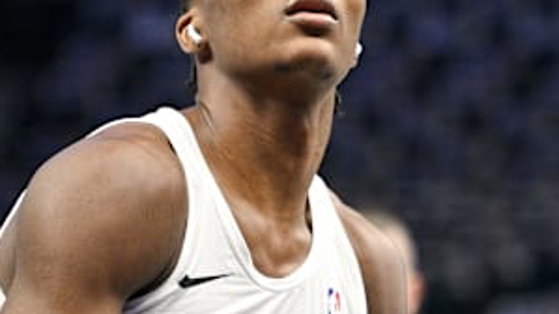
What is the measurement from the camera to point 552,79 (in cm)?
4250

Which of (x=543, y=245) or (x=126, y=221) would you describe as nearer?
(x=126, y=221)

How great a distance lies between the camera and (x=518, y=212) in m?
34.4

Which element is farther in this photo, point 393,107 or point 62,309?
point 393,107

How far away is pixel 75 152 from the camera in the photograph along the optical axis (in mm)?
6316

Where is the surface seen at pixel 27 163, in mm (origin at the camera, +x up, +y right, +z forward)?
(-63, -2416, 39263)

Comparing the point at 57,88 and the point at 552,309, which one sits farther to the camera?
the point at 57,88

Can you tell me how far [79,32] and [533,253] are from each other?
52.1 ft

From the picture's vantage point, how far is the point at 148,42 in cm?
4486

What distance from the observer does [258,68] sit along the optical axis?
667cm

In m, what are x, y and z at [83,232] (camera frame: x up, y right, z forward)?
(-0.11, -0.29, 6.07)

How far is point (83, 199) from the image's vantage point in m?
6.13

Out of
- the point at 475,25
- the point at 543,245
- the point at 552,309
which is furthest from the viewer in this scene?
the point at 475,25

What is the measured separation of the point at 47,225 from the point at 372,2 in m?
40.2

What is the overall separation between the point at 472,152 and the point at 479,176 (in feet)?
5.00

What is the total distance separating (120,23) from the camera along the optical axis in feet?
151

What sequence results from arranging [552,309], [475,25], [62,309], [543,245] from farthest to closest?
[475,25] > [543,245] > [552,309] > [62,309]

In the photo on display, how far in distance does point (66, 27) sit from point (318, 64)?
39648 millimetres

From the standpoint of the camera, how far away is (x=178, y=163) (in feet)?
21.6

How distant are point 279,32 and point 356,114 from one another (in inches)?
1369

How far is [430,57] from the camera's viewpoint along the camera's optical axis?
144 feet

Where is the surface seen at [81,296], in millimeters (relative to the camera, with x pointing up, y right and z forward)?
(-205, -292, 6032)

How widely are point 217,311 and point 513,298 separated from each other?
798 inches
